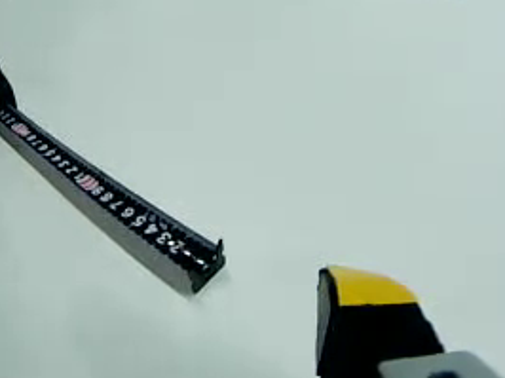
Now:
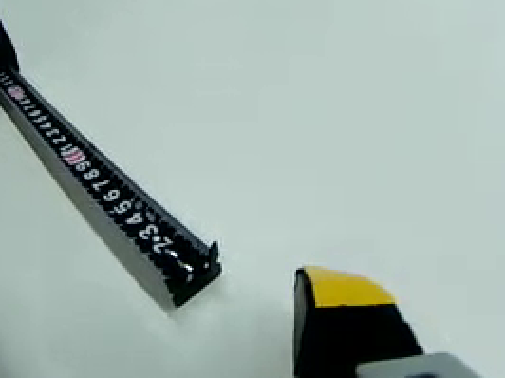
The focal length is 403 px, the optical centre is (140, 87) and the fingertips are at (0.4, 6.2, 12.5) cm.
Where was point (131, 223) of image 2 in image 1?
[148, 233]
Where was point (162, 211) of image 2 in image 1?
[173, 221]
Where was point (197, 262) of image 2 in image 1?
[207, 256]
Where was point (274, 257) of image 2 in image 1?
[288, 263]
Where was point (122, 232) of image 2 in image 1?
[143, 241]
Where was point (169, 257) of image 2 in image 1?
[184, 255]
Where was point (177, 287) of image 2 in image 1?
[195, 277]
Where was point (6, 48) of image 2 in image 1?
[4, 88]
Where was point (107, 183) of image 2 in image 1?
[121, 203]
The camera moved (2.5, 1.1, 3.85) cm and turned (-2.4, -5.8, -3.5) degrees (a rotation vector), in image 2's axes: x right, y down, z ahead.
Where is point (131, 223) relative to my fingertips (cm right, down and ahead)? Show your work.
Match in image 1: (148, 233)
Lens distortion: small
Without the rotation = (148, 233) rotated by (2.4, 5.8, 3.5) degrees = (180, 216)
Shift in x = 180 − 131 = 49 px
Pixels from centre = 180 − 140 = 40 px
Depth = (focal length × move right − pixels from centre × move ahead) ÷ shift = (403 × 2.5 − 40 × 3.85) ÷ 49 = (1007.5 − 154) ÷ 49 = 853.5 ÷ 49 = 17.4 cm
Right of the camera ≈ -0.4 cm
Down from the camera ≈ 6.1 cm
Offset = (right, down, depth) − fingertips = (-0.4, 6.1, 17.4) − (0.4, 6.2, 12.5) = (-0.8, -0.1, 4.9) cm
If I closed now, would that point be between the fingertips? no
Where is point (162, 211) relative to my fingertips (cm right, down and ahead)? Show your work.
Match in image 1: (173, 221)
Lens distortion: small
Without the rotation = (173, 221) rotated by (2.4, 5.8, 3.5) degrees = (206, 207)
Shift in x = 206 − 162 = 44 px
Pixels from centre = 206 − 140 = 66 px
Depth = (focal length × move right − pixels from centre × move ahead) ÷ shift = (403 × 2.5 − 66 × 3.85) ÷ 44 = (1007.5 − 254.1) ÷ 44 = 753.4 ÷ 44 = 17.1 cm
Right of the camera ≈ 1.0 cm
Down from the camera ≈ 5.5 cm
Offset = (right, down, depth) − fingertips = (1.0, 5.5, 17.1) − (0.4, 6.2, 12.5) = (0.6, -0.7, 4.6) cm
If I closed now, would that point be between the fingertips? no
